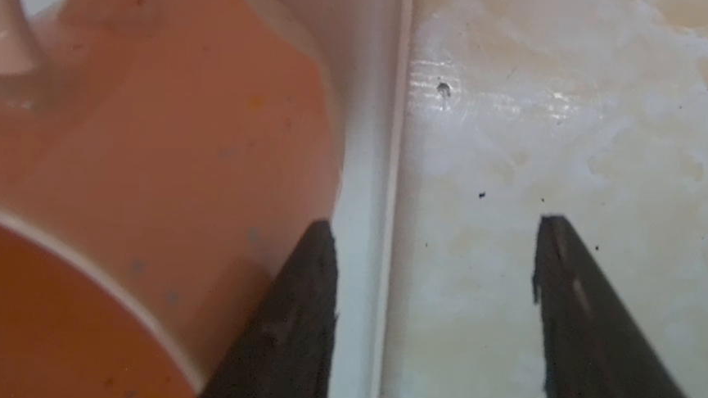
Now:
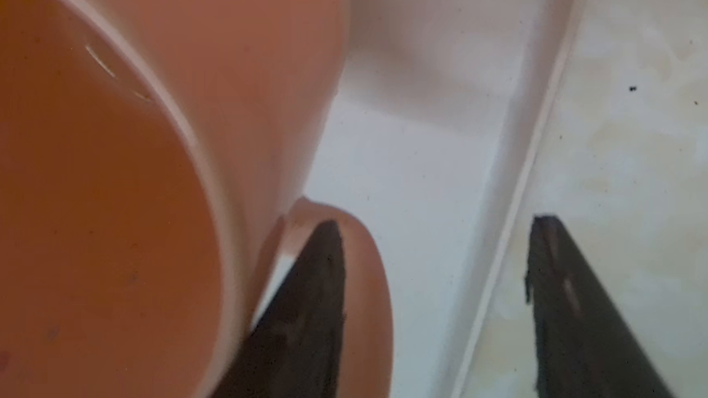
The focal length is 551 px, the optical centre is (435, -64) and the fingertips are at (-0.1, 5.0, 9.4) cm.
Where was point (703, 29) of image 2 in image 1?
[534, 135]
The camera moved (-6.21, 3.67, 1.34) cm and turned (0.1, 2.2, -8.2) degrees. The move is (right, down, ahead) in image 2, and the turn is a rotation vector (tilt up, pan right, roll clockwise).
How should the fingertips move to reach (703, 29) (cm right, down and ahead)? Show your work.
In image 1: (534, 135)
Lens distortion: small
Without the rotation = (534, 135) rotated by (-0.1, -2.2, 8.2) degrees = (483, 146)
Parallax in x = 483 - 703 = -220 px
Pixels from centre = 483 - 435 = 48 px
Depth = (focal length * move right - pixels from centre * move ahead) / parallax = (551 * (-6.21) - 48 * 1.34) / (-220) = (-3421.71 - 64.32) / (-220) = -3486.03 / (-220) = 15.8 cm
Right of the camera ~ 7.7 cm
Down from the camera ~ 2.5 cm
From the fingertips = (right, down, depth) - fingertips = (7.7, 2.5, 15.8) - (-0.1, 5.0, 9.4) = (7.8, -2.5, 6.4) cm
Is that point where the fingertips would close? no
